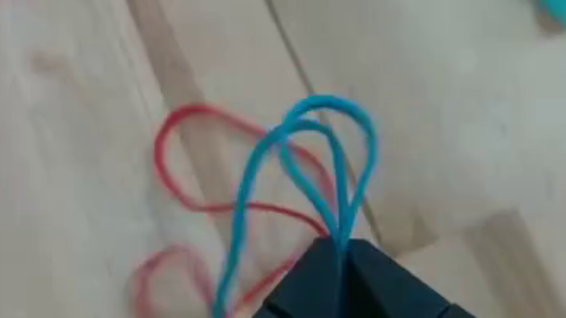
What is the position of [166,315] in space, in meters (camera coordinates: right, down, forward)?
(-0.035, 0.047, 0.156)

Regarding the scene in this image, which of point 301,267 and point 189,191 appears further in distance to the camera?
point 189,191

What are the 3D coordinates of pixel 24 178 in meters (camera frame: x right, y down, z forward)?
(-0.083, 0.007, 0.170)

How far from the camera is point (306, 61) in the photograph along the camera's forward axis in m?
0.172

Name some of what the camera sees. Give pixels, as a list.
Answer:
- blue band (307, 174)
- thin red band (202, 197)

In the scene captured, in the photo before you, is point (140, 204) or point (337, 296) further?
point (140, 204)

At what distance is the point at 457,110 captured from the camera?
0.164m

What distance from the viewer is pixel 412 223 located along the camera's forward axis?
0.514 feet

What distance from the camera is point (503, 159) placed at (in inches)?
6.25

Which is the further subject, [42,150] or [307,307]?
[42,150]

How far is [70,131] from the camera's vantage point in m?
0.173

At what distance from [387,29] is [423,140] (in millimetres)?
40

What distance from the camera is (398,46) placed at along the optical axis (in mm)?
170

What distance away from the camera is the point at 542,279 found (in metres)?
0.149

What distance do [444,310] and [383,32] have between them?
0.391 feet

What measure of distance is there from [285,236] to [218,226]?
2.1 centimetres

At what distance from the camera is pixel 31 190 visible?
169mm

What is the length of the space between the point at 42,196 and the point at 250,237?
6.9 cm
